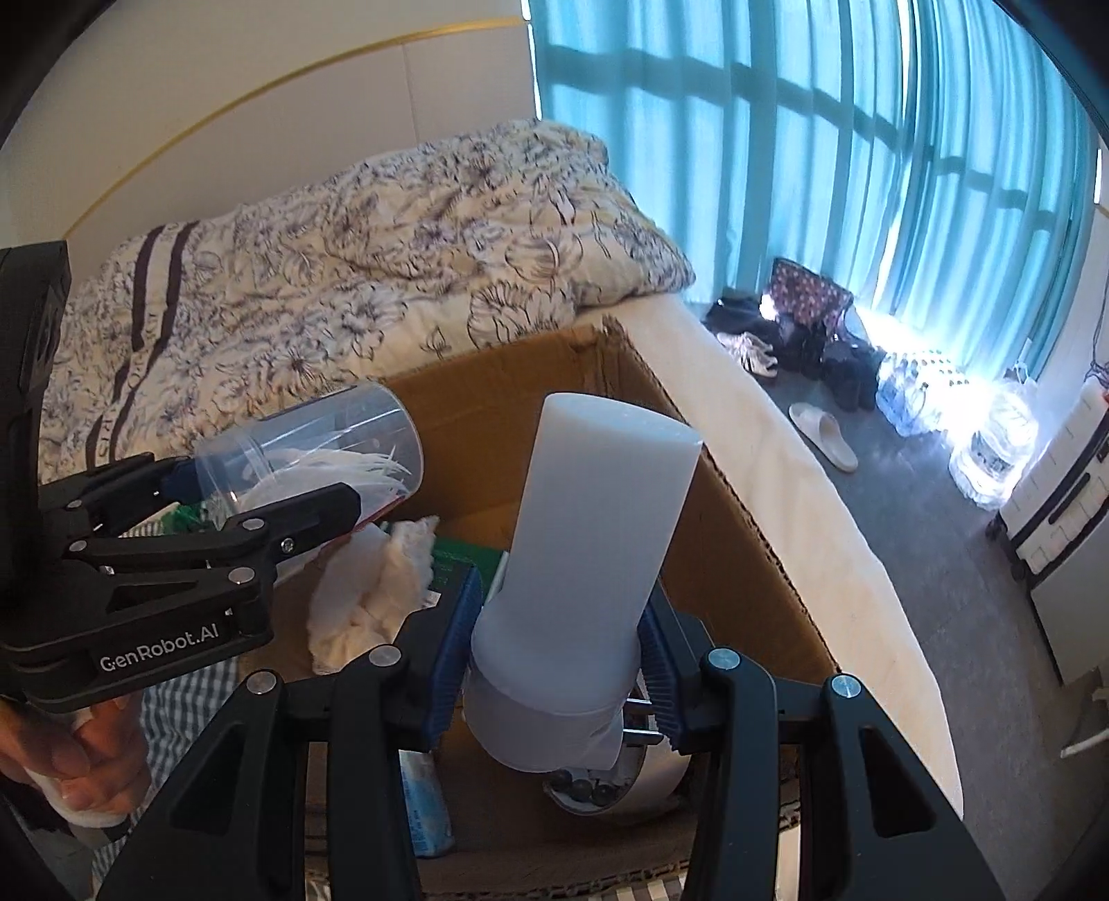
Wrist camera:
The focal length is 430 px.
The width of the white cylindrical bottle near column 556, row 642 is 3.3 cm.
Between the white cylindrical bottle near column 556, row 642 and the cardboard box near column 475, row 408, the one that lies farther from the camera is the cardboard box.
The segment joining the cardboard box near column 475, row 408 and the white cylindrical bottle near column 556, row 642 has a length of 21.0 cm.
